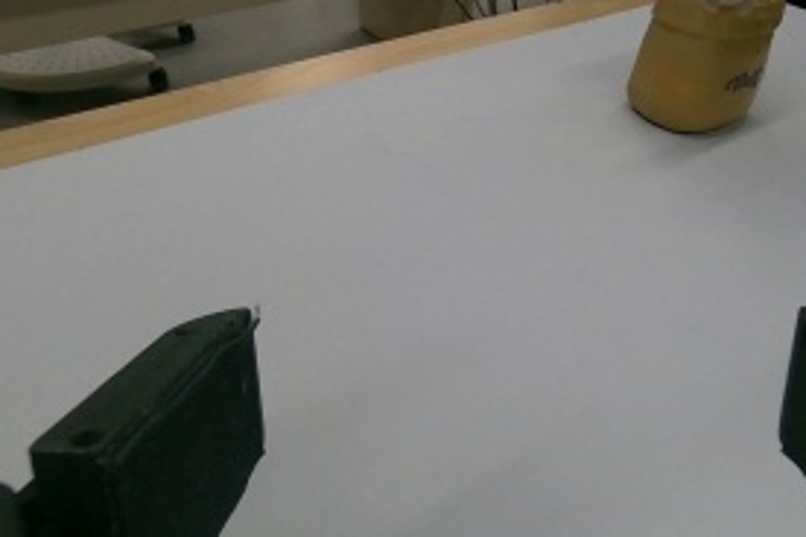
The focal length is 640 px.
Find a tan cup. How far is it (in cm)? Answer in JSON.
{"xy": [711, 62], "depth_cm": 37.0}
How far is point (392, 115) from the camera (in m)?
0.414
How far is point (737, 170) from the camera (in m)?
0.372
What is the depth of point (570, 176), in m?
0.364
